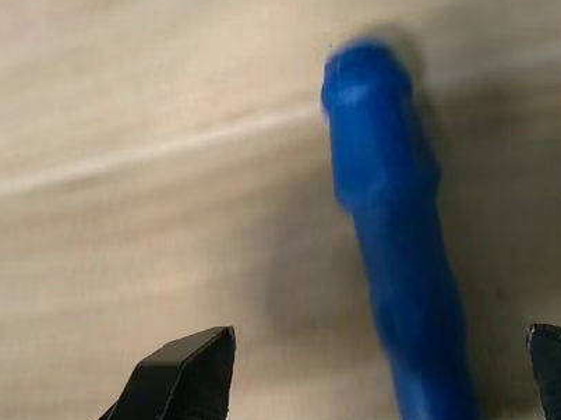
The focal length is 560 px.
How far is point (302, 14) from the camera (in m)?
0.14
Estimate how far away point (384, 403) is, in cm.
12.4
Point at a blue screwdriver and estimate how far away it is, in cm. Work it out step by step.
Position in the image: (405, 334)
Endpoints: (382, 342), (465, 325)
Apparent size = √((465 - 382)² + (342 - 325)²) = 85 px
Physical size ≈ 1.7 cm
Distance from the camera = focal length · physical size / apparent size = 560 · 1.7 / 85 = 11.2 cm
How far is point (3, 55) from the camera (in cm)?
15.2
